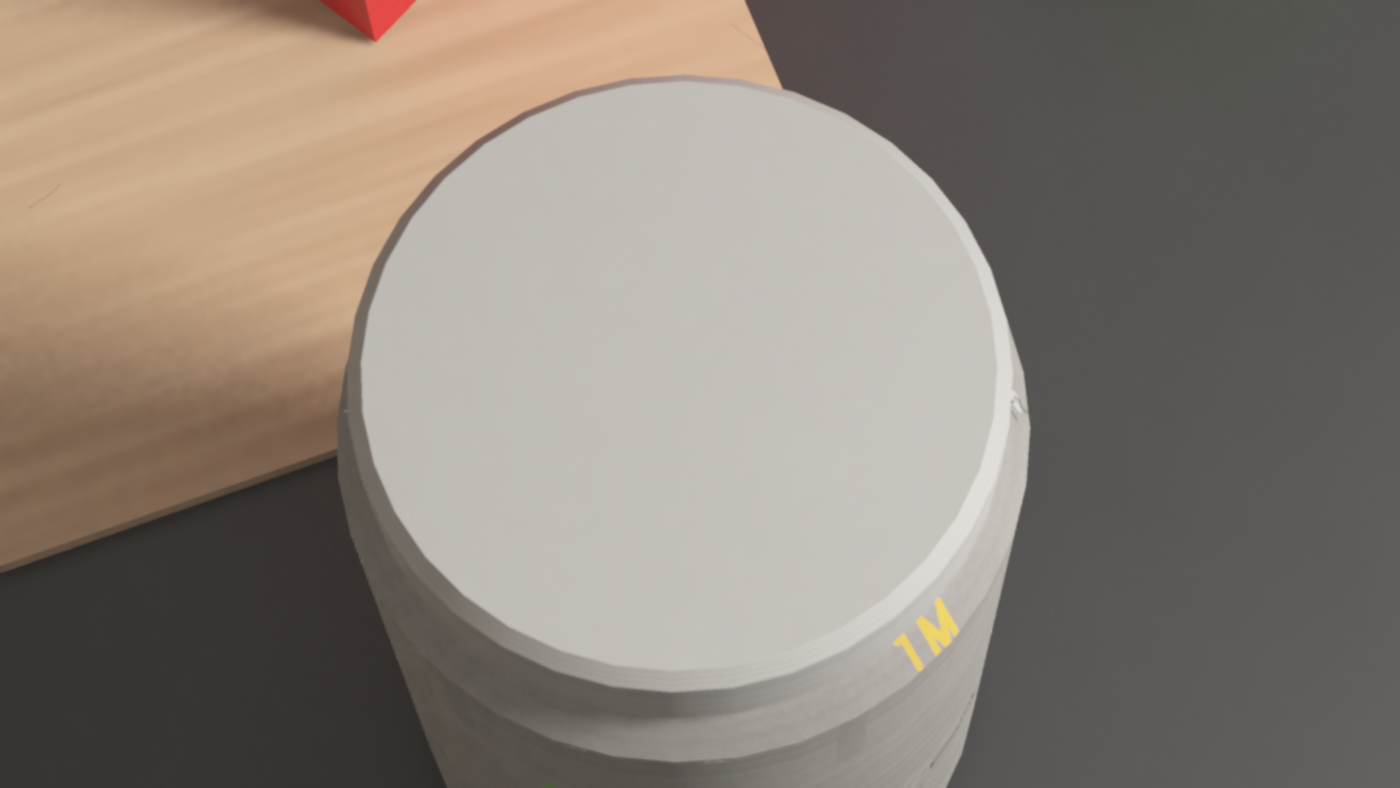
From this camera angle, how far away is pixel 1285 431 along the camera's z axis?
0.501 m

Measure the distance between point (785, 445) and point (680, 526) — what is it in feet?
0.053

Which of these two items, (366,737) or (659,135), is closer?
(659,135)

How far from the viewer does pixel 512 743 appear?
1.266ft

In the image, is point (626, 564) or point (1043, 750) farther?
point (1043, 750)

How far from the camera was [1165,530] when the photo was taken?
19.49 inches

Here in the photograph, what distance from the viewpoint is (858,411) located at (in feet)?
1.205

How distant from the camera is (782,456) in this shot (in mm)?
365

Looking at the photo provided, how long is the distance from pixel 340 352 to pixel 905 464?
0.165 m

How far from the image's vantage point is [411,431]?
14.47 inches

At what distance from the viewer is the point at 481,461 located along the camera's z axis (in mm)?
366

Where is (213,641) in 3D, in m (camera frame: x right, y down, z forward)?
(-0.078, 0.040, 0.491)

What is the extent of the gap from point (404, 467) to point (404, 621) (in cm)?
2.3

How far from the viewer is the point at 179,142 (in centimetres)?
52.1

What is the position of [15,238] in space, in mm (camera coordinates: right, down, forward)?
(-115, -26, 515)

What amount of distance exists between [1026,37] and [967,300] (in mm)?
166

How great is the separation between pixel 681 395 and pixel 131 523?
158 mm

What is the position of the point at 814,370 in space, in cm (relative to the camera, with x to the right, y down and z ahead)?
(1.4, -0.3, 36.9)

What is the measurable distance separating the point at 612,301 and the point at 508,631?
43 mm

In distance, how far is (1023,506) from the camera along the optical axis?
1.631 ft

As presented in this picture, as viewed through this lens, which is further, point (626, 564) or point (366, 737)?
point (366, 737)
